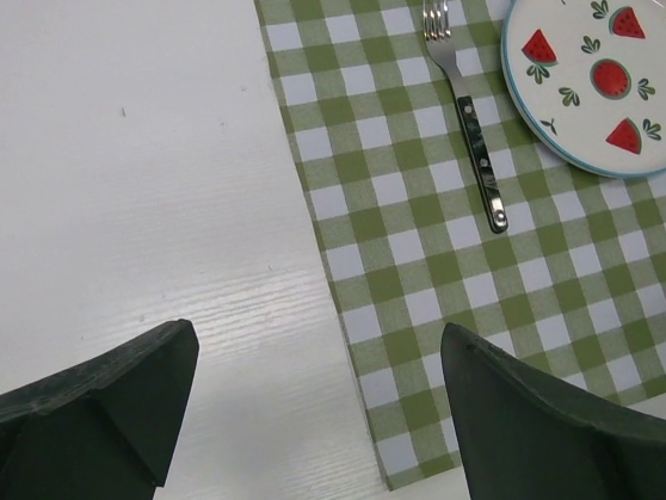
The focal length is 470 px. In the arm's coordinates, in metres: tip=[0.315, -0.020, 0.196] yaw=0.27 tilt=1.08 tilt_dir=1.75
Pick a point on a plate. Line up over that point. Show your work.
Plate: at (605, 63)
Where the gripper would land: (282, 348)
Offset right in the image ≈ 0.281 m
Offset up in the image ≈ 0.257 m
Image right, in the arm's axes = (cos(yaw), sin(yaw)) = (cos(0.27), sin(0.27)) = (0.964, 0.267)
Image up, in the arm's axes = (-sin(yaw), cos(yaw)) = (-0.267, 0.964)
Move = offset right * image right + offset up * image up = 0.281 * (0.964, 0.267) + 0.257 * (-0.267, 0.964) = (0.202, 0.323) m
New position = tip + move = (0.315, -0.020) + (0.202, 0.323) = (0.517, 0.303) m
Distance to move = sqrt(0.202^2 + 0.323^2) = 0.381 m
Lined up to begin with (within 0.02 m)? 0.381 >= 0.02, so no
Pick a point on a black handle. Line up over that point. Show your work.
Black handle: at (473, 133)
Where the gripper would land: (282, 348)
Offset right in the image ≈ 0.148 m
Offset up in the image ≈ 0.175 m
Image right, in the arm's axes = (cos(yaw), sin(yaw)) = (cos(0.27), sin(0.27)) = (0.964, 0.267)
Image up, in the arm's axes = (-sin(yaw), cos(yaw)) = (-0.267, 0.964)
Move = offset right * image right + offset up * image up = 0.148 * (0.964, 0.267) + 0.175 * (-0.267, 0.964) = (0.096, 0.208) m
New position = tip + move = (0.315, -0.020) + (0.096, 0.208) = (0.411, 0.188) m
Distance to move = sqrt(0.096^2 + 0.208^2) = 0.229 m
Lined up to begin with (within 0.02 m)? 0.229 >= 0.02, so no
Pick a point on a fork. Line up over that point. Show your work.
Fork: at (441, 47)
Where the gripper would land: (282, 348)
Offset right in the image ≈ 0.126 m
Offset up in the image ≈ 0.256 m
Image right, in the arm's axes = (cos(yaw), sin(yaw)) = (cos(0.27), sin(0.27)) = (0.964, 0.267)
Image up, in the arm's axes = (-sin(yaw), cos(yaw)) = (-0.267, 0.964)
Move = offset right * image right + offset up * image up = 0.126 * (0.964, 0.267) + 0.256 * (-0.267, 0.964) = (0.053, 0.280) m
New position = tip + move = (0.315, -0.020) + (0.053, 0.280) = (0.368, 0.260) m
Distance to move = sqrt(0.053^2 + 0.280^2) = 0.285 m
Lined up to begin with (within 0.02 m)? 0.285 >= 0.02, so no
